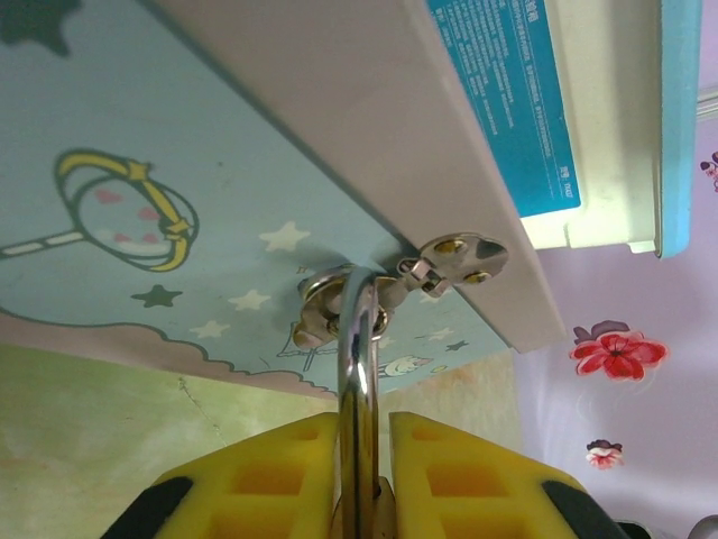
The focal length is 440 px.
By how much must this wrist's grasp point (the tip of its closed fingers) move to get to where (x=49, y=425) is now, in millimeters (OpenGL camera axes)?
(-70, -5, -2)

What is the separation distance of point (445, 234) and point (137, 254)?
0.04 metres

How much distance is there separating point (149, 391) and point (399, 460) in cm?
8.1

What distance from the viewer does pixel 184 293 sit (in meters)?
0.07

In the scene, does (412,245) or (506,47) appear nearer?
(412,245)

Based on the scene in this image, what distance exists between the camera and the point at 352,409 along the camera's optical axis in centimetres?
6.9

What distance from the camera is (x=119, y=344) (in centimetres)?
7.9

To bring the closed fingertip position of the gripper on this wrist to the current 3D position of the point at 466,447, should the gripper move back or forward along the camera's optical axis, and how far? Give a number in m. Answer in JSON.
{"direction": "back", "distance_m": 0.022}

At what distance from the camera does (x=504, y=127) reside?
0.971ft

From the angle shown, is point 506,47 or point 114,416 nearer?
point 114,416

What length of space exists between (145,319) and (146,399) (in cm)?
5.6

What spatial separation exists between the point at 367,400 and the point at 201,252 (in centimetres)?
3.4

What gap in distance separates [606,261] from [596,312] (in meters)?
0.08

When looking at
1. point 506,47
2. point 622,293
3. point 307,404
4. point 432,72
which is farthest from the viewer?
point 622,293

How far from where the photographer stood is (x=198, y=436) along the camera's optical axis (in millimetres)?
132

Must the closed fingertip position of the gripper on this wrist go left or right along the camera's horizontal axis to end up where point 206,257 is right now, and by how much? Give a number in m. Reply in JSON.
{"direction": "left", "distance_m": 0.023}

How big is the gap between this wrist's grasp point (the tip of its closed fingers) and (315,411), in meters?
0.10

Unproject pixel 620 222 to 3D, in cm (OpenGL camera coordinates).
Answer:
(19.8, 3.5, -33.1)

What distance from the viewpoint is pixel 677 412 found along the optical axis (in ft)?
1.87

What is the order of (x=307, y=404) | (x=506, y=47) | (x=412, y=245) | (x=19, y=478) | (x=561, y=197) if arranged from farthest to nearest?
(x=561, y=197) > (x=506, y=47) > (x=307, y=404) > (x=19, y=478) > (x=412, y=245)

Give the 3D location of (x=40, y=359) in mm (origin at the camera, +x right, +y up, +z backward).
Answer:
(-71, -20, -98)

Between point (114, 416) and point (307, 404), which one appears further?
point (307, 404)

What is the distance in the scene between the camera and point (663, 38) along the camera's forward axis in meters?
0.22

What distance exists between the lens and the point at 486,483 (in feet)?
0.23

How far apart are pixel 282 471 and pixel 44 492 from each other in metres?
0.06

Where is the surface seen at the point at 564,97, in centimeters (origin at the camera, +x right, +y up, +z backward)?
(12.7, 10.6, -27.0)

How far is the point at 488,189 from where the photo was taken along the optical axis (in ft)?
0.20
